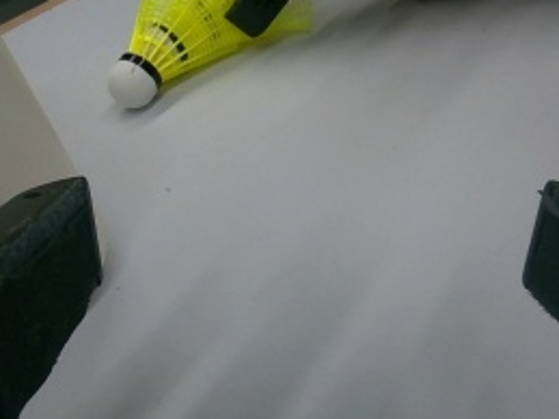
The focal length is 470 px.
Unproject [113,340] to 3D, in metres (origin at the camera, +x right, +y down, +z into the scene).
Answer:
(-0.058, 0.046, 0.163)

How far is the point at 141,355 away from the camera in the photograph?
0.157m

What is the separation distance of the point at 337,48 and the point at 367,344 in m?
0.200

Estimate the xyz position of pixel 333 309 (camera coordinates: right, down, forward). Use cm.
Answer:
(1.8, 3.4, 15.7)

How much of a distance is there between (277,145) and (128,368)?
0.122 metres

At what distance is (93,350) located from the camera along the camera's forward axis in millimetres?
162

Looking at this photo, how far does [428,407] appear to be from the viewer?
12.9 cm

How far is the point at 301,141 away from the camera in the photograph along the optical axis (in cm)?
22.8

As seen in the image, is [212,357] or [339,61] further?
[339,61]

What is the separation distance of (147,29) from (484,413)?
25.0 centimetres

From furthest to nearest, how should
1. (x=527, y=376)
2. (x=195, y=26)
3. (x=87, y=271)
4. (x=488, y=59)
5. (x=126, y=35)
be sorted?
(x=126, y=35), (x=195, y=26), (x=488, y=59), (x=527, y=376), (x=87, y=271)

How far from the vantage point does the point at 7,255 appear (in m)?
0.069

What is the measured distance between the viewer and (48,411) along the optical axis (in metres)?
0.148

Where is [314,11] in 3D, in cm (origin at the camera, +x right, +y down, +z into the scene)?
(2.5, -14.0, 33.4)

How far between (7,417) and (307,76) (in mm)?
236

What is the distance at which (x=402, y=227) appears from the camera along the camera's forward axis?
17.8 centimetres

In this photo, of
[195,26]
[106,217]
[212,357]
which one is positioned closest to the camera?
[212,357]

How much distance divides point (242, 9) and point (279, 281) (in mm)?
179

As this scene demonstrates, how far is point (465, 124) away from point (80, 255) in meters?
0.184

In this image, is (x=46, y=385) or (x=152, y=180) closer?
(x=46, y=385)

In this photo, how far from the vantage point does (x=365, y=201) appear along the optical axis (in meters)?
0.191

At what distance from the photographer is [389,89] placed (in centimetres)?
24.6
